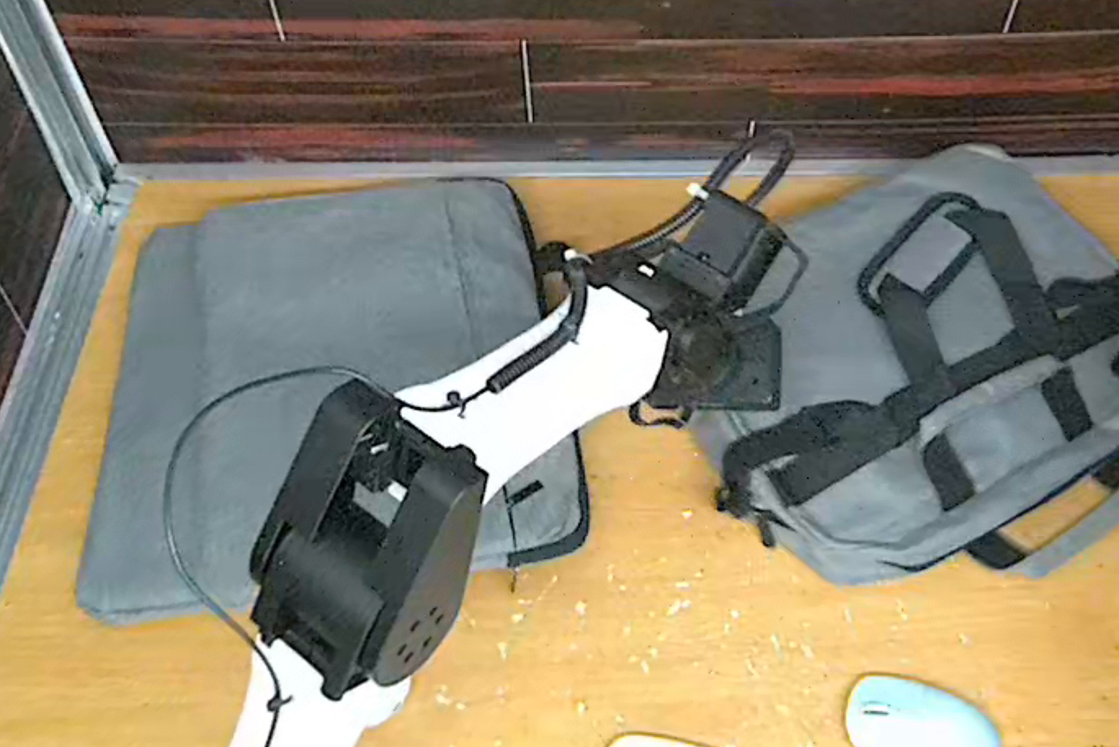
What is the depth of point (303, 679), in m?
0.589
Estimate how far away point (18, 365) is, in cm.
111.9
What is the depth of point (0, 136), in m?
1.115
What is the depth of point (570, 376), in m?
0.642
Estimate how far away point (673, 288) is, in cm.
73.3
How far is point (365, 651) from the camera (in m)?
0.568
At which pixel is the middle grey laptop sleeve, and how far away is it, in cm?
(355, 277), 104.3 cm
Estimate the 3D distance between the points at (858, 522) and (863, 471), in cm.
4.3
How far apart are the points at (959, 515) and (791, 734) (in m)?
0.212
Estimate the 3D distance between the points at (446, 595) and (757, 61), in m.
0.695
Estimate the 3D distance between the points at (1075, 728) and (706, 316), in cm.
44.1
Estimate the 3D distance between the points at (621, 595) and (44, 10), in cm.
74.4
